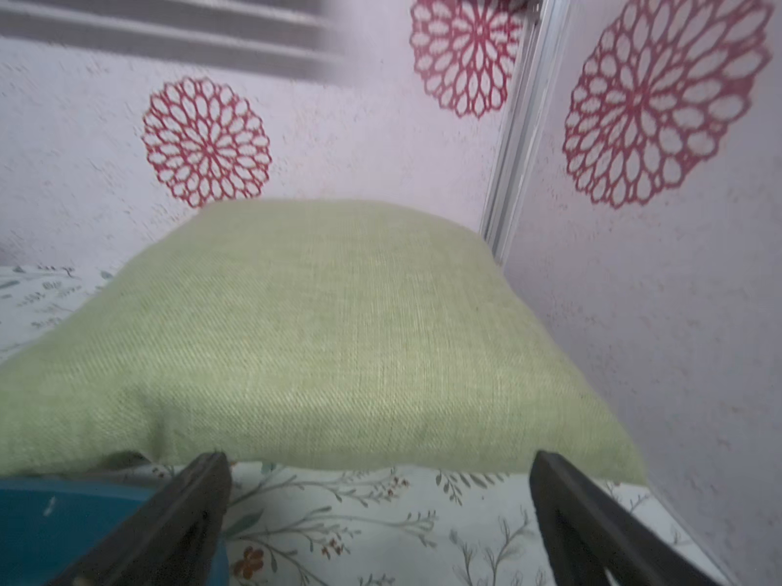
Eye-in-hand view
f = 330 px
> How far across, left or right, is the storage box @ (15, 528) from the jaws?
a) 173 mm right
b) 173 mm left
b)
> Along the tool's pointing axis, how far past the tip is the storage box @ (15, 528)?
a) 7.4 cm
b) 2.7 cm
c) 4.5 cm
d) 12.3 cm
b)
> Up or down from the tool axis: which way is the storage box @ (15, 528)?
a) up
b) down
b)
